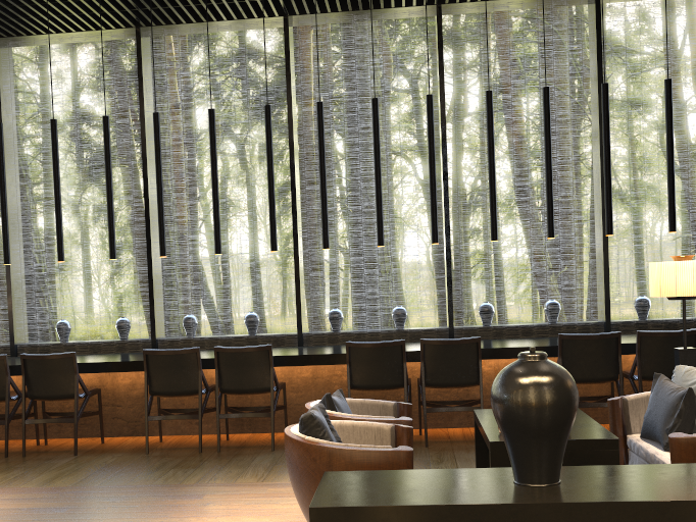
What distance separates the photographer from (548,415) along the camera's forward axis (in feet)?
10.3

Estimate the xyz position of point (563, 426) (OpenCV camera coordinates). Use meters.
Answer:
(0.75, 0.58, 3.16)

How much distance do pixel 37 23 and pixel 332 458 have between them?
22.1 feet

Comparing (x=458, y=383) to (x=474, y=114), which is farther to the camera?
(x=474, y=114)

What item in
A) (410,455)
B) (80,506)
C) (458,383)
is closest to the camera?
(410,455)

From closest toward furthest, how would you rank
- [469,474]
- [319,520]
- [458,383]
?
[319,520] < [469,474] < [458,383]

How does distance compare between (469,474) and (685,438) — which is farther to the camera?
(685,438)

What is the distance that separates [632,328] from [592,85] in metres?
2.42

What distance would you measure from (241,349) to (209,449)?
87 cm

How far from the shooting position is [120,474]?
622 centimetres

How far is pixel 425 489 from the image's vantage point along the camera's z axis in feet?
10.5

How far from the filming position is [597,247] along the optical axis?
29.7ft

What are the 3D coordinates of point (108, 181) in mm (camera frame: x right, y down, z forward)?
(-2108, -693, 7938)

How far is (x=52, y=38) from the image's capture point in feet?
30.7

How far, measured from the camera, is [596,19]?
8864 millimetres

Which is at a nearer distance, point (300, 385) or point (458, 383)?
point (458, 383)

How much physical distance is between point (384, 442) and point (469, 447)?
2474mm

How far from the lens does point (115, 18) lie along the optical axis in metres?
8.83

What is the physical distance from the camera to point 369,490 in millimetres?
3214

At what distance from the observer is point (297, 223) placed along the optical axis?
9.01 metres

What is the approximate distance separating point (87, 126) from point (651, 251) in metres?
5.74

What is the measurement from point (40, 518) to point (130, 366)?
8.36 ft

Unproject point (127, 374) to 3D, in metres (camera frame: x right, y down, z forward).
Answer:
(-1.95, 1.01, 7.87)
